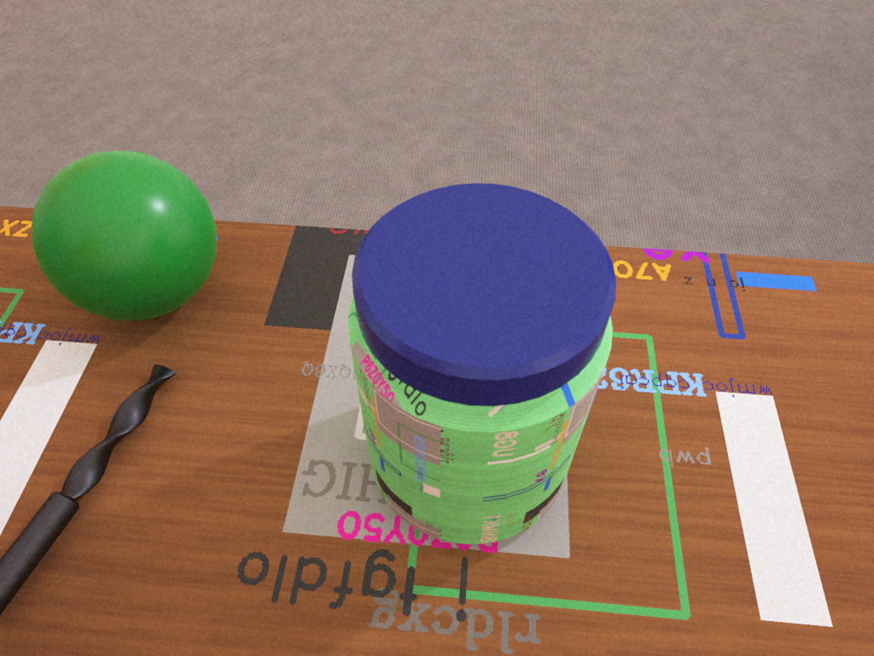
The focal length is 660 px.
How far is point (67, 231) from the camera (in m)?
0.230
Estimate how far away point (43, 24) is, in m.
2.289
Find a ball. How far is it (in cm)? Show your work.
Pixel: (124, 235)
Edges: (124, 151), (124, 319)
Apparent size = 319 − 151 = 168 px
Real size ≈ 6.3 cm
Depth = focal length × real size / apparent size = 660 × 6.3 / 168 = 24.8 cm
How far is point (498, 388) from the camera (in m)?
0.146
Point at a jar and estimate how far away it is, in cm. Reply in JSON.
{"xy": [477, 354], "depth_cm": 14.5}
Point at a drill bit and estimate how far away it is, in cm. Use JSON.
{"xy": [72, 490], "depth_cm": 22.4}
